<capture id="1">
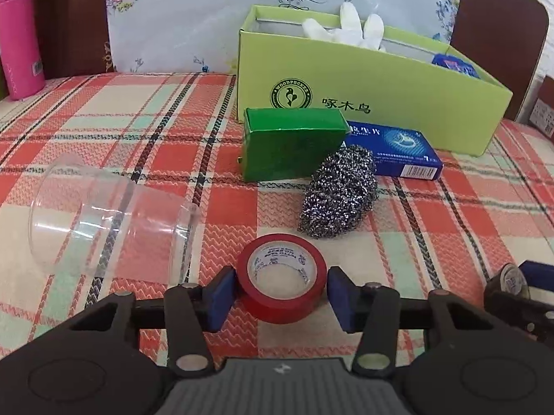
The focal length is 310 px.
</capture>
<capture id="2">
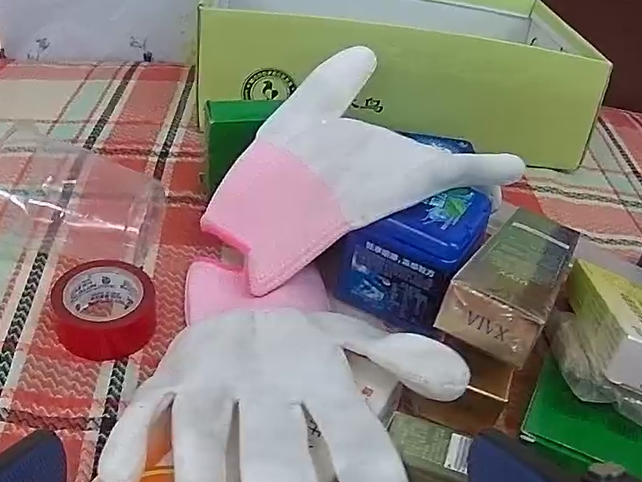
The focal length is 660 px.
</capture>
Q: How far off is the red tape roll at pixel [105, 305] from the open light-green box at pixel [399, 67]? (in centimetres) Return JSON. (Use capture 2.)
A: {"result_cm": 24.1}
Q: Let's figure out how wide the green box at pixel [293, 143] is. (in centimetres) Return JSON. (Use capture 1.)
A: {"result_cm": 6.3}
